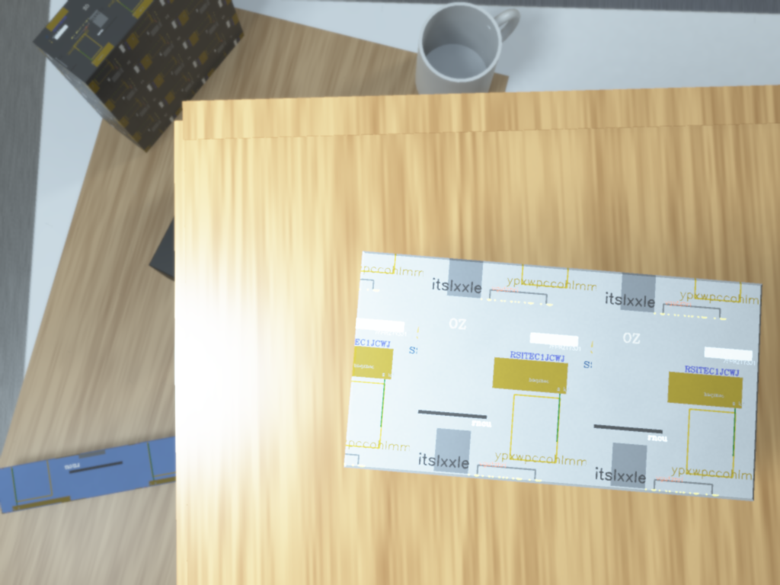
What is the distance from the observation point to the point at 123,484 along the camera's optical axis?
985mm

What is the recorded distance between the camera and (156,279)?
3.445ft

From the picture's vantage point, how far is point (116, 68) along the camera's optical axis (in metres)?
0.876

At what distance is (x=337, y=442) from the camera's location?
0.413m

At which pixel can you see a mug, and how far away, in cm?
(461, 49), 107.7 cm

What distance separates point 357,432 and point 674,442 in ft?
0.332

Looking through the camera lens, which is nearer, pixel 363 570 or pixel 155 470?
pixel 363 570

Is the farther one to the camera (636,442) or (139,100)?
(139,100)

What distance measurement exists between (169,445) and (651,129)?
675mm

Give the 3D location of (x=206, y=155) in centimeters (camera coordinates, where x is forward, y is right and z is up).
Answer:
(42.6, -7.4, 5.5)

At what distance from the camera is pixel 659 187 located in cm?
42.6

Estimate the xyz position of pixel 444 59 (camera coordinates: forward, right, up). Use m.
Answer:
(1.075, 0.055, 0.237)

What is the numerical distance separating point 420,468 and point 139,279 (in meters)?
0.761

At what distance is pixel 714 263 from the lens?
16.62 inches

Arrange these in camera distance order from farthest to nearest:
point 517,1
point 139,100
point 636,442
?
point 517,1, point 139,100, point 636,442

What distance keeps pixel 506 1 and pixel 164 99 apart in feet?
3.489

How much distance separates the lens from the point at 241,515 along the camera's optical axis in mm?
409

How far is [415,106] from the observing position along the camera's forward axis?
0.429 m
